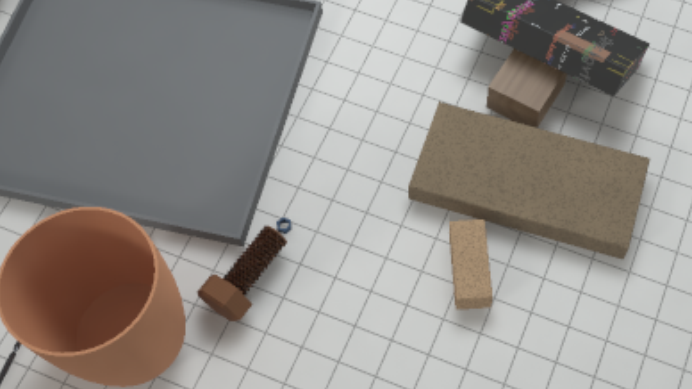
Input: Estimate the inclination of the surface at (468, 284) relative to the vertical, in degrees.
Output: 90
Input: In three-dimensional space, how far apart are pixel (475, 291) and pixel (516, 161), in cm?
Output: 10
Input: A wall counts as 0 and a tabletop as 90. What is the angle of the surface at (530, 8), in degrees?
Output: 56
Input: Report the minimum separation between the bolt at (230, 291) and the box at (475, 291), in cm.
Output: 11
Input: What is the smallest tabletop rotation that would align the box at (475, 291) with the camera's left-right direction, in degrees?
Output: 88
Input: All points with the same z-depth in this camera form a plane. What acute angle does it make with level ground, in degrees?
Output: 27
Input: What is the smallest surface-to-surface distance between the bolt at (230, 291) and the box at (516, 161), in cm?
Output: 9
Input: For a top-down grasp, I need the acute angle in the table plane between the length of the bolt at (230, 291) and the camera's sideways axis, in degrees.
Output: 54
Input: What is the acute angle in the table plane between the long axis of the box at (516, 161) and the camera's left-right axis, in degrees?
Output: 20
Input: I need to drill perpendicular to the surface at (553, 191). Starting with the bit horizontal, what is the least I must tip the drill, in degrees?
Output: 90
